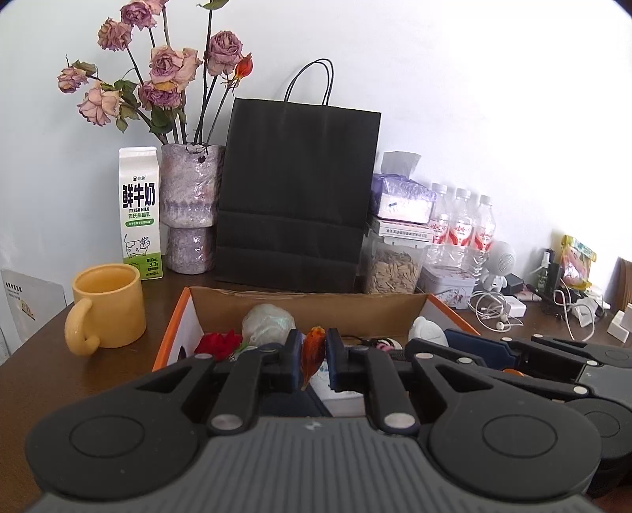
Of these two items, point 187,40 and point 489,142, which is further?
point 489,142

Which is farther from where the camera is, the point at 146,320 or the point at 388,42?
the point at 388,42

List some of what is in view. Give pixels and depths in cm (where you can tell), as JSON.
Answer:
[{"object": "open box", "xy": [316, 306], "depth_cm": 36.2}, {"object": "dark wooden table", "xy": [36, 367]}, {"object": "pearly crumpled ball", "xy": [269, 324], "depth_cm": 30.5}, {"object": "matte black paper bag", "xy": [296, 190], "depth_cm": 47.7}]

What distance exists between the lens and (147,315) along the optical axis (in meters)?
0.374

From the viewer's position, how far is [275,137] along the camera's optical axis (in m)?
0.454

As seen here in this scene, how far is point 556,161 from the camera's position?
1.818 feet

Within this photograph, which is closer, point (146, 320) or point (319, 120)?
point (146, 320)

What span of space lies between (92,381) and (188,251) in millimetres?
317

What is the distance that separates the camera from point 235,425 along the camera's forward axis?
5.6cm

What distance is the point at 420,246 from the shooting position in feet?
1.581

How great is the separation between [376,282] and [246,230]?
246 millimetres

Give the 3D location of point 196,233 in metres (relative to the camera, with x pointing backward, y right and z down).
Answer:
(-0.503, -0.213, -0.054)

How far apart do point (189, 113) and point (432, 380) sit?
617 millimetres

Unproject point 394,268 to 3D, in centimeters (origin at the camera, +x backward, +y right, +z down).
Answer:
(-51.0, 14.2, 0.9)

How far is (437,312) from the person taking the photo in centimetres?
37.0

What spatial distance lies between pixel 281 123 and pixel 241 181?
0.389 feet

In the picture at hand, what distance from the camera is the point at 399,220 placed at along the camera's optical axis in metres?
0.470

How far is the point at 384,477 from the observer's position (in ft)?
0.136
